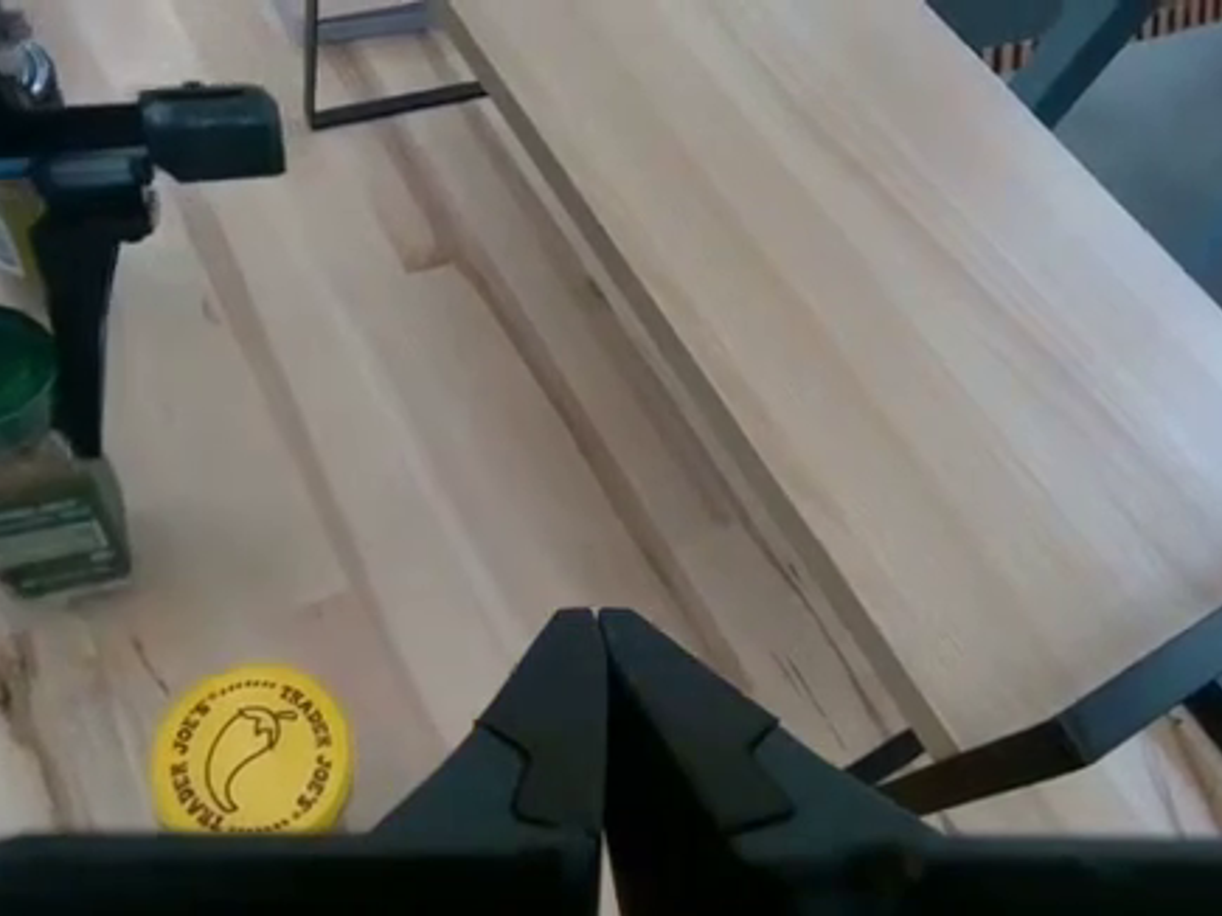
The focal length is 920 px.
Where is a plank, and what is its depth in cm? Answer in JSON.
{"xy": [1032, 453], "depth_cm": 26.2}
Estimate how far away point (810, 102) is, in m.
0.320
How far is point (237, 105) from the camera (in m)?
0.227
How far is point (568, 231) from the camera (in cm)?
48.0
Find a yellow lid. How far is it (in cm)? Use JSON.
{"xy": [251, 762], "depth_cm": 21.9}
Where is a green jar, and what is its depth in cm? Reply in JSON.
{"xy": [32, 501], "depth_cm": 27.5}
